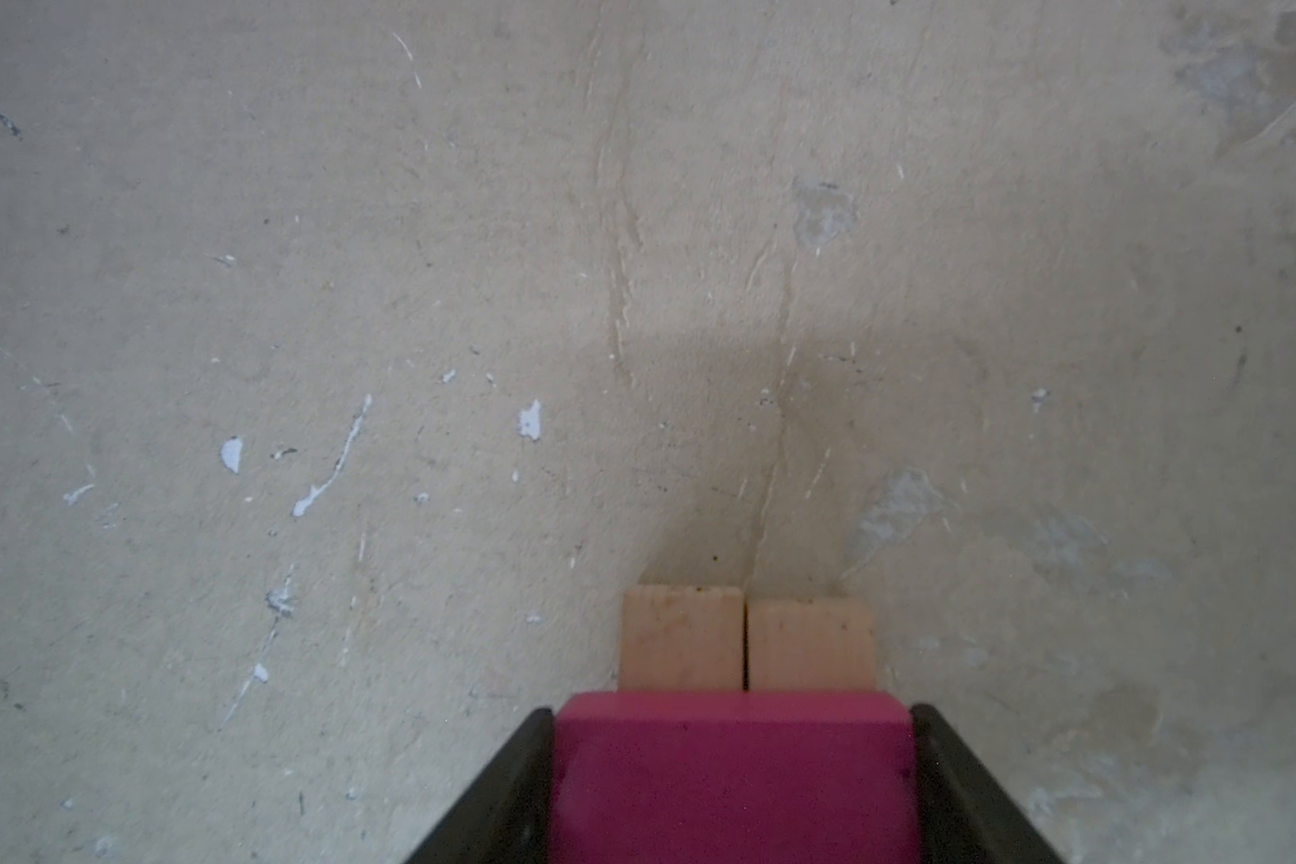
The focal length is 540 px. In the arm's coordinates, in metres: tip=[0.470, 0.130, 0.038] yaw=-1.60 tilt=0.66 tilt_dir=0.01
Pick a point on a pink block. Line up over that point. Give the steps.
Pink block: pixel (725, 800)
Going straight down, the gripper lands at: (721, 740)
Error right in the image ≈ 0.001 m
Error up in the image ≈ -0.002 m
Image right, in the arm's axes = (cos(yaw), sin(yaw)) = (cos(-1.60), sin(-1.60)) = (-0.029, -1.000)
Image up, in the arm's axes = (-sin(yaw), cos(yaw)) = (1.000, -0.029)
Move = error right · image right + error up · image up = 0.001 · (-0.029, -1.000) + (-0.002) · (1.000, -0.029) = (-0.002, -0.001) m
Goal = tip + move = (0.470, 0.130) + (-0.002, -0.001) = (0.468, 0.129) m
Distance to move = √((-0.002)² + (-0.001)²) = 0.002 m
Lined up before moving (within 0.02 m)? 0.002 < 0.02, so yes
